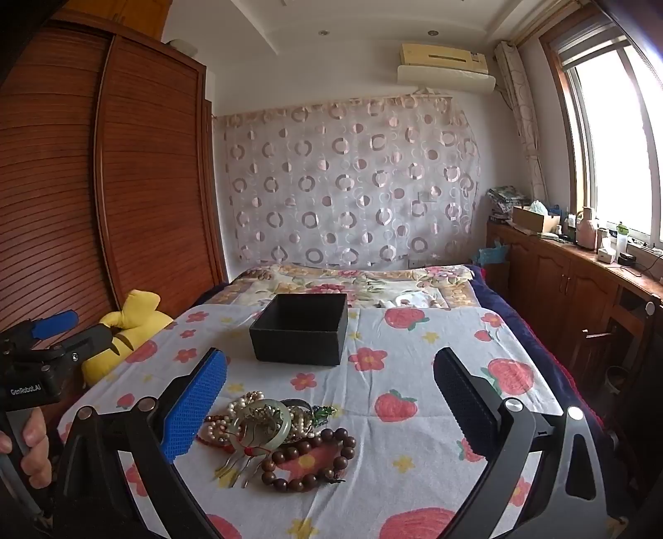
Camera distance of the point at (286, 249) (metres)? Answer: 2.32 m.
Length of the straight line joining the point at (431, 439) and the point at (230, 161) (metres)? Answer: 2.50 m.
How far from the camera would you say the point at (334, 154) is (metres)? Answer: 1.98 m.
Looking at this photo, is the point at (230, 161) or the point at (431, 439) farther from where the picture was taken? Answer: The point at (230, 161).
